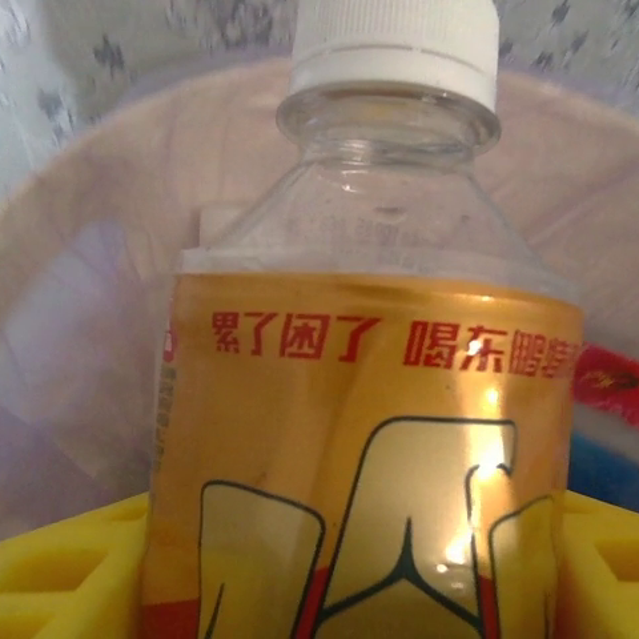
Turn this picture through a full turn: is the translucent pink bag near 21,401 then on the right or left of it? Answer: left
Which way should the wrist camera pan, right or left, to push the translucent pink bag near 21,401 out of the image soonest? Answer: right
